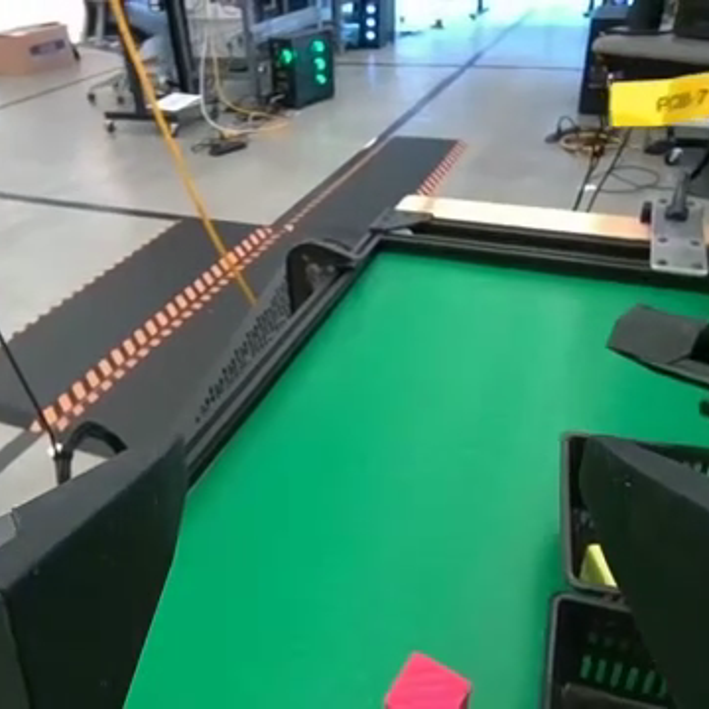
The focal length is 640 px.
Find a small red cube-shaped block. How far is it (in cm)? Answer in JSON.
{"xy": [428, 678], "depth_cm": 28.9}
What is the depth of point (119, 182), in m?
3.476
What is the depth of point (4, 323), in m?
2.298
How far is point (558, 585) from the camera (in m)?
0.358
